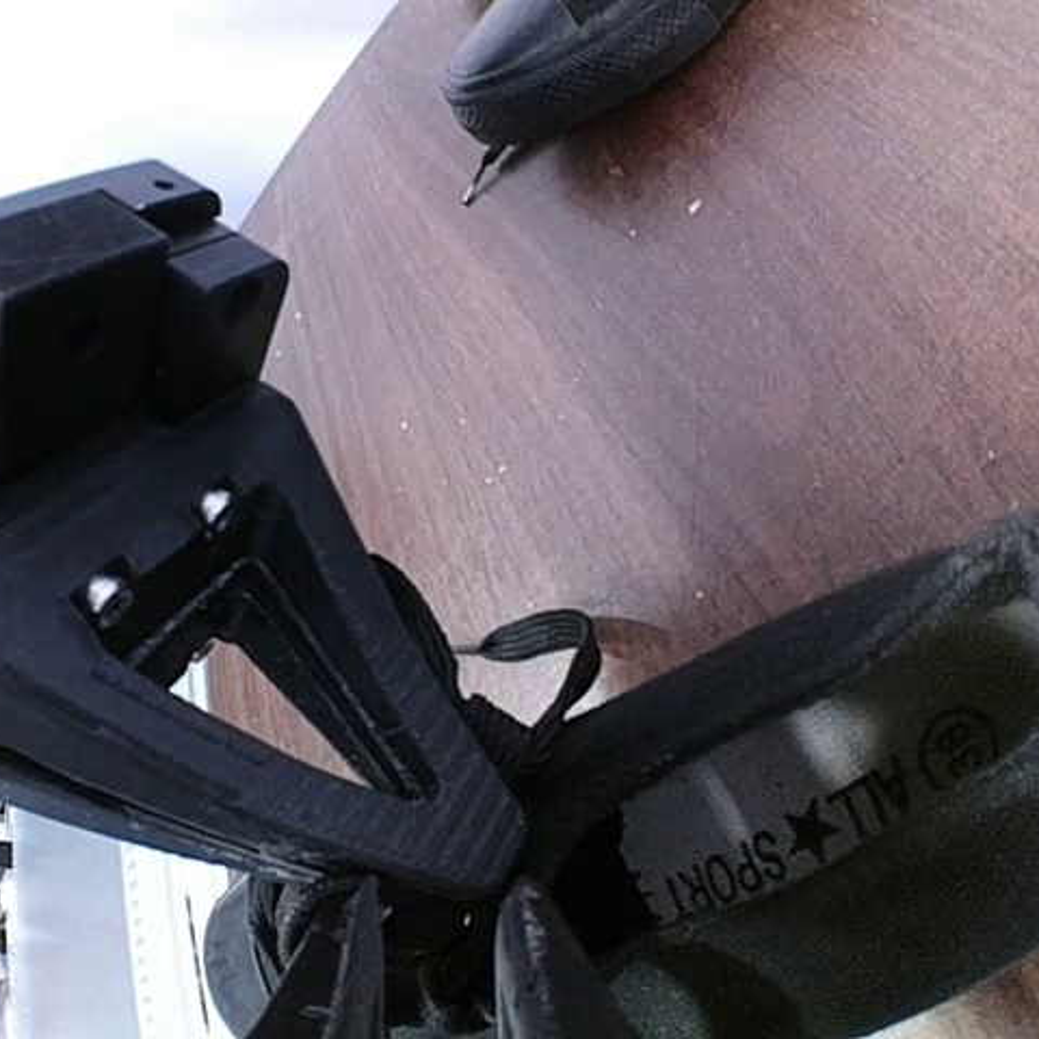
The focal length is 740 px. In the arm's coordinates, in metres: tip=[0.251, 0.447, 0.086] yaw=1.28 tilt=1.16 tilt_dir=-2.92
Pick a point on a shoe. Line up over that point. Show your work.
Shoe: at (836, 821)
Spot straight below the gripper: (596, 897)
Offset right in the image ≈ 0.040 m
Offset up in the image ≈ 0.007 m
Image right, in the arm's axes = (cos(yaw), sin(yaw)) = (cos(1.28), sin(1.28)) = (0.287, 0.958)
Image up, in the arm's axes = (-sin(yaw), cos(yaw)) = (-0.958, 0.287)
Move = offset right · image right + offset up · image up = 0.040 · (0.287, 0.958) + 0.007 · (-0.958, 0.287) = (0.005, 0.040) m
Target = tip + move = (0.251, 0.447) + (0.005, 0.040) = (0.256, 0.487) m
Distance to move = √(0.005² + 0.040²) = 0.040 m
Lined up already (within 0.02 m)? 0.040 ≥ 0.02, so no
